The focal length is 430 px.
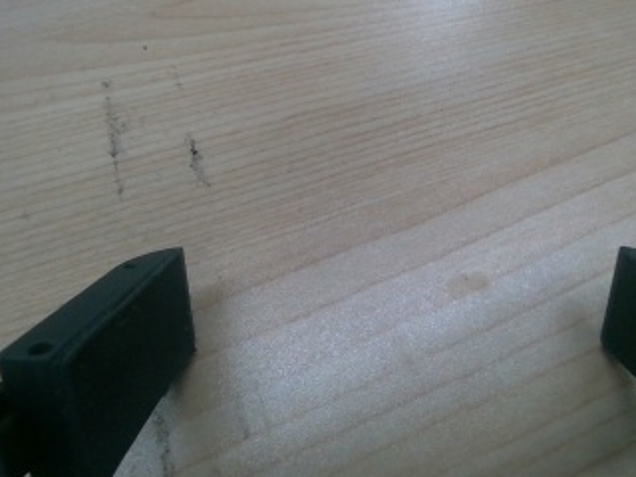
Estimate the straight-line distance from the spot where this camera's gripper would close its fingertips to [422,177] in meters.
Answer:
0.026

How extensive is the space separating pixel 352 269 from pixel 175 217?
0.048 m

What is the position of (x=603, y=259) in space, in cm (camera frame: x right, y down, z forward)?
(7.1, 0.5, 10.2)

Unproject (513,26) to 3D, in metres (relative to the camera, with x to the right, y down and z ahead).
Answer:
(0.064, -0.070, 0.136)

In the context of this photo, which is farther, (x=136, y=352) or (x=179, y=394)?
(x=179, y=394)

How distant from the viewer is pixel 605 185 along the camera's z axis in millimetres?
110

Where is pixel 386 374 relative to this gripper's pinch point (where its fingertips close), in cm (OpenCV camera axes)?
(-0.3, 2.3, -1.7)

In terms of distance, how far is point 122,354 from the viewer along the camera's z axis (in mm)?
69

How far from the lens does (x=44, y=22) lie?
14.9 centimetres

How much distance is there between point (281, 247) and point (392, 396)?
44mm

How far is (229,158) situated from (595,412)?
0.109 metres

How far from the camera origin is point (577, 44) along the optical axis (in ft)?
0.431

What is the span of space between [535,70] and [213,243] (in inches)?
4.29

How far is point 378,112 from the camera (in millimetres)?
125

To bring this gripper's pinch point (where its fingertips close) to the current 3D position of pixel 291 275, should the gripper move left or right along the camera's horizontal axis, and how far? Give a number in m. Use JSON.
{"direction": "left", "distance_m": 0.025}

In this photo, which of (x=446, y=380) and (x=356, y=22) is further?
(x=356, y=22)

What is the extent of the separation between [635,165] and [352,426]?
0.102 meters

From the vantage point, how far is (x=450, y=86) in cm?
12.7

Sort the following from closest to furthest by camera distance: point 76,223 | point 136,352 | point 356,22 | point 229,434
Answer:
point 136,352, point 229,434, point 76,223, point 356,22

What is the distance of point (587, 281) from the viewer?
0.100 meters

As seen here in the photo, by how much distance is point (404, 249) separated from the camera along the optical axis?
0.350 ft

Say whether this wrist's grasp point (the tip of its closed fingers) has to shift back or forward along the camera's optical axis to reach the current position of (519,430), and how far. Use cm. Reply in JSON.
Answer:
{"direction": "back", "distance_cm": 2.4}

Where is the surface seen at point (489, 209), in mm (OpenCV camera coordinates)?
(45, -8, 110)

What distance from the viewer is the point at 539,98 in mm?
123

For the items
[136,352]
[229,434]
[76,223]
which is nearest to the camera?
[136,352]

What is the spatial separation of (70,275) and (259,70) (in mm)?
78

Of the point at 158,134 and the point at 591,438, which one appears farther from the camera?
the point at 158,134
